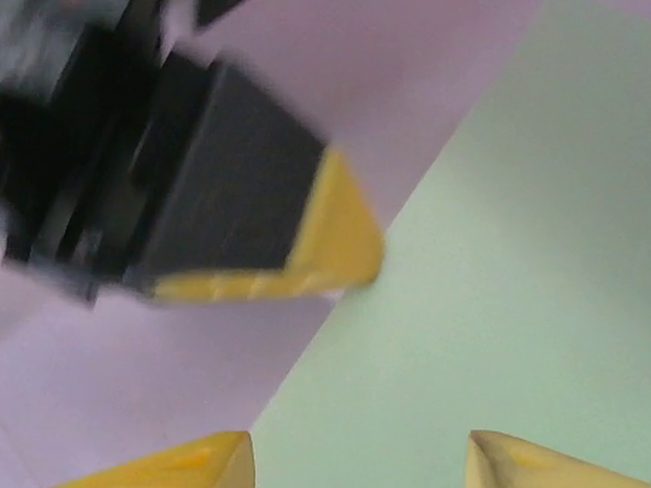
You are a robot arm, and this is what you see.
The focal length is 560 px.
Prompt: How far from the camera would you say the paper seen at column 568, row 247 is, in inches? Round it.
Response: 7 inches

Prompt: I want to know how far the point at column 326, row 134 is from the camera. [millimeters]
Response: 248 millimeters

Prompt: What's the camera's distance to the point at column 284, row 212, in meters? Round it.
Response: 0.14 meters

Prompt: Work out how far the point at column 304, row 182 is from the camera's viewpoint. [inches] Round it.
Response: 5 inches

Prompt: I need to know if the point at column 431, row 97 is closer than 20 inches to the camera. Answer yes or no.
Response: yes

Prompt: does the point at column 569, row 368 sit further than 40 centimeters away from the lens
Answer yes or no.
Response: no

